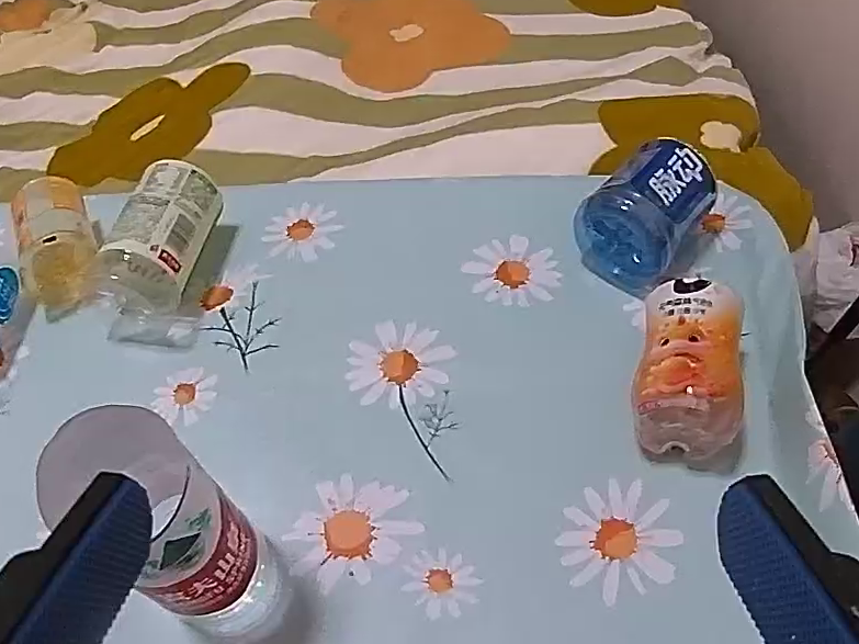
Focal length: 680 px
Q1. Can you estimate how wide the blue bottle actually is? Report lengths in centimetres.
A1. 5.9

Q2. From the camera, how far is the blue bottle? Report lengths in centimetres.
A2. 38.0

